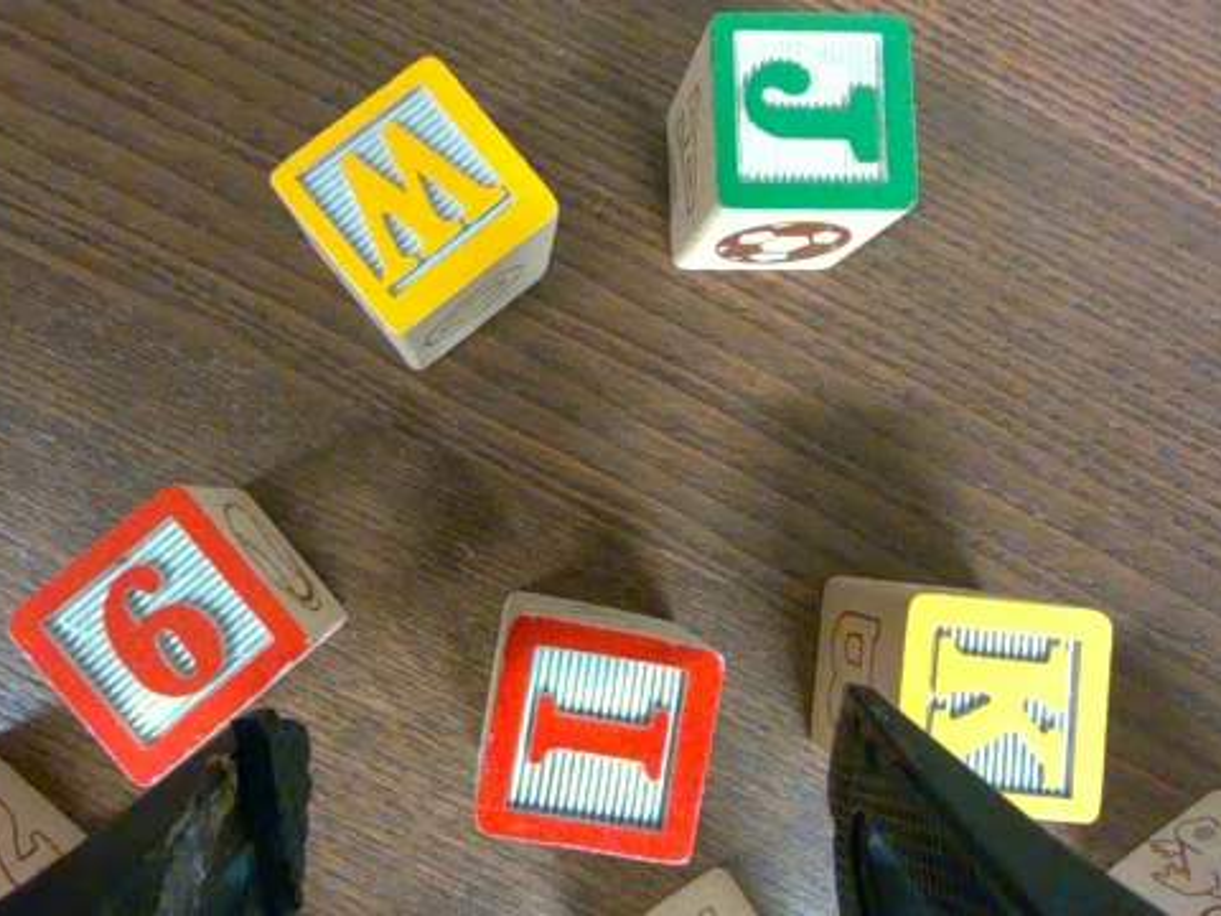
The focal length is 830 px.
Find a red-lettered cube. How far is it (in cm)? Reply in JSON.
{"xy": [604, 698], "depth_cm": 11.3}
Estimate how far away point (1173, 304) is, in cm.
15.3
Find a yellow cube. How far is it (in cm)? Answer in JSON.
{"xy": [418, 199], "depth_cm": 11.7}
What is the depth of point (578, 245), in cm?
14.9
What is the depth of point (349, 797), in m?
0.14
